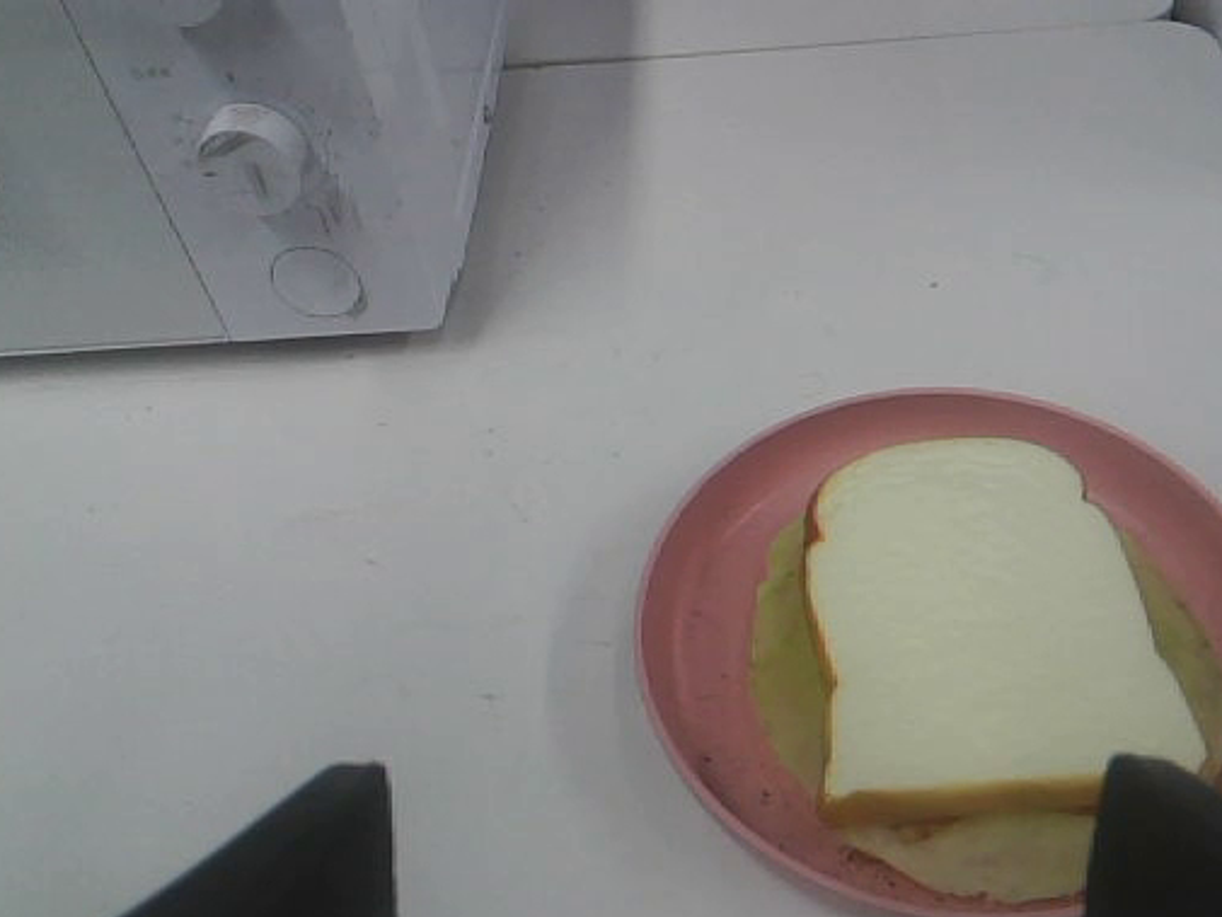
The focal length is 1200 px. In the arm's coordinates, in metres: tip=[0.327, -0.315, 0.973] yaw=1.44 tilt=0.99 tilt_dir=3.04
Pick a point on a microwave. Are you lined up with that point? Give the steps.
Microwave: at (199, 170)
Where the gripper would land if it went straight down: below the image
Offset right in the image ≈ -0.206 m
Offset up in the image ≈ 0.338 m
Image right, in the arm's axes = (cos(yaw), sin(yaw)) = (cos(1.44), sin(1.44)) = (0.130, 0.991)
Image up, in the arm's axes = (-sin(yaw), cos(yaw)) = (-0.991, 0.130)
Move = offset right × image right + offset up × image up = -0.206 × (0.130, 0.991) + 0.338 × (-0.991, 0.130) = (-0.362, -0.160) m
Goal = tip + move = (0.327, -0.315) + (-0.362, -0.160) = (-0.035, -0.475) m
Distance to move = √((-0.362)² + (-0.160)²) = 0.396 m
Lined up (within 0.02 m)? 0.396 ≥ 0.02, so no
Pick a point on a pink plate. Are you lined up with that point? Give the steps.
Pink plate: at (710, 555)
Where the gripper would land if it went straight down: below the image
Offset right in the image ≈ -0.016 m
Offset up in the image ≈ 0.206 m
Image right, in the arm's axes = (cos(yaw), sin(yaw)) = (cos(1.44), sin(1.44)) = (0.130, 0.991)
Image up, in the arm's axes = (-sin(yaw), cos(yaw)) = (-0.991, 0.130)
Move = offset right × image right + offset up × image up = -0.016 × (0.130, 0.991) + 0.206 × (-0.991, 0.130) = (-0.206, 0.011) m
Goal = tip + move = (0.327, -0.315) + (-0.206, 0.011) = (0.121, -0.304) m
Distance to move = √((-0.206)² + 0.011²) = 0.206 m
Lined up (within 0.02 m)? 0.206 ≥ 0.02, so no
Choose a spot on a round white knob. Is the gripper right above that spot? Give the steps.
Round white knob: at (252, 151)
Where the gripper would land if it went straight down: below the image
Offset right in the image ≈ -0.176 m
Offset up in the image ≈ 0.323 m
Image right, in the arm's axes = (cos(yaw), sin(yaw)) = (cos(1.44), sin(1.44)) = (0.130, 0.991)
Image up, in the arm's axes = (-sin(yaw), cos(yaw)) = (-0.991, 0.130)
Move = offset right × image right + offset up × image up = -0.176 × (0.130, 0.991) + 0.323 × (-0.991, 0.130) = (-0.343, -0.132) m
Goal = tip + move = (0.327, -0.315) + (-0.343, -0.132) = (-0.016, -0.447) m
Distance to move = √((-0.343)² + (-0.132)²) = 0.368 m
Lined up (within 0.02 m)? 0.368 ≥ 0.02, so no
